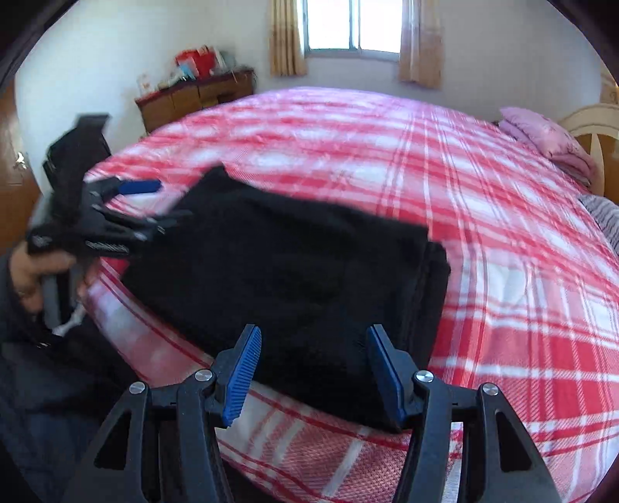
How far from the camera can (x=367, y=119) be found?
55.7 cm

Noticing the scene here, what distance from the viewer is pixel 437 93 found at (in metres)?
1.449

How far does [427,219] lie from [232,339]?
0.220m

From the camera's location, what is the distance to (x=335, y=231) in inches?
6.84

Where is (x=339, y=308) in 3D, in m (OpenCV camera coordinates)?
(0.017, 0.025, 0.142)

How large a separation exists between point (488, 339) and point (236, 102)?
1.204 metres

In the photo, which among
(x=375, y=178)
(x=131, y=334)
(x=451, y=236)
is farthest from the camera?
(x=375, y=178)

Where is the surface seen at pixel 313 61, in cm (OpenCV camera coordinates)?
(2.2, -203.6, 171.2)

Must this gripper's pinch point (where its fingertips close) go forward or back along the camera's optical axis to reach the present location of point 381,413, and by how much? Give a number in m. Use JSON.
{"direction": "back", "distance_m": 0.024}

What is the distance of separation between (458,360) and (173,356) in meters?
0.207

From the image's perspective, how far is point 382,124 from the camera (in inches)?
20.50

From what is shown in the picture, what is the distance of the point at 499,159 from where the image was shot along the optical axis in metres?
0.427

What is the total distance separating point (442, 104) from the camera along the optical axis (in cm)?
149.6

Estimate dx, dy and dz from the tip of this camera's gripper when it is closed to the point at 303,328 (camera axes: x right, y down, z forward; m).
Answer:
(-0.006, 0.000, 0.006)

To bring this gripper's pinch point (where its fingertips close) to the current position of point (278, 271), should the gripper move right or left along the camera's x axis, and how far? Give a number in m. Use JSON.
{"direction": "left", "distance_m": 0.024}

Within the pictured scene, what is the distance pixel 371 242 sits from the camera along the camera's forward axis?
0.545ft

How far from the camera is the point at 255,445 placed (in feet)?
0.361

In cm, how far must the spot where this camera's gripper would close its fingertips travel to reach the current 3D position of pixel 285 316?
2.3

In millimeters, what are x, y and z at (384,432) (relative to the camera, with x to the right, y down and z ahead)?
(40, 90, 101)

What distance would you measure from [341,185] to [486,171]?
1.106ft

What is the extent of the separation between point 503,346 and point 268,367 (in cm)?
16.3

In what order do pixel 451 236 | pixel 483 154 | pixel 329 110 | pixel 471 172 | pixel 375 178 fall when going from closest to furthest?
pixel 451 236, pixel 375 178, pixel 471 172, pixel 483 154, pixel 329 110

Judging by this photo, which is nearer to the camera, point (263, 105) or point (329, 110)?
point (329, 110)

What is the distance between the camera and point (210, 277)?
16.6 cm

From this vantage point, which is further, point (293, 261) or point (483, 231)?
point (483, 231)

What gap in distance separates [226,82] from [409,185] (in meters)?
2.454

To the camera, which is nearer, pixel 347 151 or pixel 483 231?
pixel 483 231
